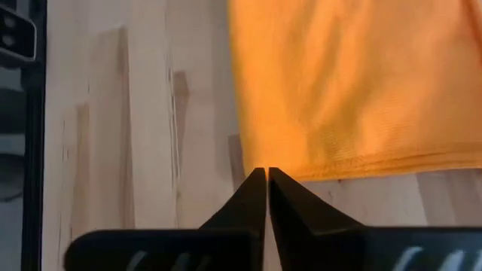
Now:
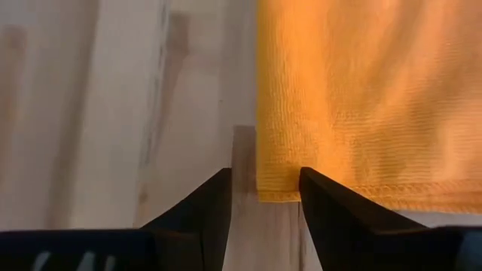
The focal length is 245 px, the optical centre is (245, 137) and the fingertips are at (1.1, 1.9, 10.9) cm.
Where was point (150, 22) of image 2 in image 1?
[162, 81]
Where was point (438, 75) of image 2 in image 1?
[356, 84]
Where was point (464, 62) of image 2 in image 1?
[372, 71]
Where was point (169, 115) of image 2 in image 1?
[185, 137]
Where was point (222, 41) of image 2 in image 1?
[211, 81]
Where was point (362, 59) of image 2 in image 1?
[305, 79]
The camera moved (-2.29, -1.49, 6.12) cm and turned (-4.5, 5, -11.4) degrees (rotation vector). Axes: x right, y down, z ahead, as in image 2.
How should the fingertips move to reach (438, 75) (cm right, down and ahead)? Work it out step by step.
Match in image 1: (356, 84)
Lens distortion: small
Without the rotation = (356, 84) rotated by (4.5, -5, 11.4) degrees = (343, 87)
Parallax in x = 343 - 438 = -95 px
Pixels from centre = 343 - 245 = 98 px
Depth = (focal length × move right - pixels from centre × move ahead) / parallax = (245 × (-2.29) - 98 × 6.12) / (-95) = (-561.05 - 599.76) / (-95) = -1160.81 / (-95) = 12.2 cm
Right of the camera = (x - centre x) × depth / focal length = (438 - 245) × 12.2 / 245 = 9.6 cm
Down from the camera = (y - centre y) × depth / focal length = (75 - 137) × 12.2 / 245 = -3.1 cm
From the fingertips = (right, down, depth) - fingertips = (9.6, -3.1, 12.2) - (1.1, 1.9, 10.9) = (8.5, -5.0, 1.3) cm
Between the fingers? no
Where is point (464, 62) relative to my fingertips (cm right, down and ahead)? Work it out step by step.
Match in image 1: (372, 71)
Lens distortion: small
Without the rotation = (372, 71) rotated by (4.5, -5, 11.4) degrees = (360, 77)
Parallax in x = 360 - 464 = -104 px
Pixels from centre = 360 - 245 = 115 px
Depth = (focal length × move right - pixels from centre × move ahead) / parallax = (245 × (-2.29) - 115 × 6.12) / (-104) = (-561.05 - 703.8) / (-104) = -1264.85 / (-104) = 12.2 cm
Right of the camera = (x - centre x) × depth / focal length = (464 - 245) × 12.2 / 245 = 10.9 cm
Down from the camera = (y - centre y) × depth / focal length = (62 - 137) × 12.2 / 245 = -3.7 cm
From the fingertips = (right, down, depth) - fingertips = (10.9, -3.7, 12.2) - (1.1, 1.9, 10.9) = (9.8, -5.6, 1.3) cm
Between the fingers? no
